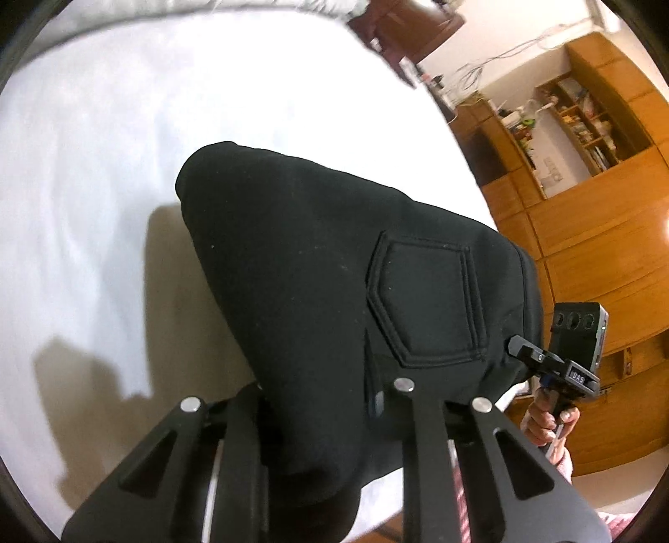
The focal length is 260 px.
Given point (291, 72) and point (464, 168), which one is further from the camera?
point (464, 168)

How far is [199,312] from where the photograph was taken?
0.159 m

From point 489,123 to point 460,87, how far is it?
44.1 cm

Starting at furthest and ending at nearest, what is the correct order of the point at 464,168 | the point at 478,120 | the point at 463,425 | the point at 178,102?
the point at 478,120
the point at 464,168
the point at 178,102
the point at 463,425

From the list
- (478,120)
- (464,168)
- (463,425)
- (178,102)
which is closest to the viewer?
(463,425)

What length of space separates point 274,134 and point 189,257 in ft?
0.619

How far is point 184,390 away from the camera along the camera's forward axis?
134 millimetres

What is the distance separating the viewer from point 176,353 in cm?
14.0

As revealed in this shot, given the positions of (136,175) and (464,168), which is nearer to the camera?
(136,175)

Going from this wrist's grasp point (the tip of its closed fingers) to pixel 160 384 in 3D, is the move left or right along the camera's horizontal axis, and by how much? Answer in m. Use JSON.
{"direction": "left", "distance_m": 0.110}

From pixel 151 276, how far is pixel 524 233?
2.161 m

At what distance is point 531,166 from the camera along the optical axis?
1.642 meters

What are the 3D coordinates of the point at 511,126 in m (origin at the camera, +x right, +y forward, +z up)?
(1.861, 1.864, 1.584)

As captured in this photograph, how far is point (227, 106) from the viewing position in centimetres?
23.4

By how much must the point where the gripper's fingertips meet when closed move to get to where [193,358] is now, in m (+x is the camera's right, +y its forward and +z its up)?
(-0.093, 0.015, -0.019)

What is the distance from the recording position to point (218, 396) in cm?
14.7

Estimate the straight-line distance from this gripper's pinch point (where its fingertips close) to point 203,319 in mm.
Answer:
95

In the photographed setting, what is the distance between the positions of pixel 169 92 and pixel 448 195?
0.606 meters

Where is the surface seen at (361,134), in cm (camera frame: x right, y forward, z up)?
(4.9, 40.6, 25.3)

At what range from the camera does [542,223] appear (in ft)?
4.789

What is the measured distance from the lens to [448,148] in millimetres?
789

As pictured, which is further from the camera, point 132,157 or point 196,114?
point 196,114

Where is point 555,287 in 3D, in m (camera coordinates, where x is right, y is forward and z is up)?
(1.628, 1.369, -0.075)

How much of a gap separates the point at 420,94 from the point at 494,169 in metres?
1.330

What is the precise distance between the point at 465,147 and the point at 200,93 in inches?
97.80

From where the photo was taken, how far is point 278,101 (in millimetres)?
294

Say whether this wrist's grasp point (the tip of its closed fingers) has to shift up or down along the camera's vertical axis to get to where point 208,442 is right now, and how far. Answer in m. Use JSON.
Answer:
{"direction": "down", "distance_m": 0.019}
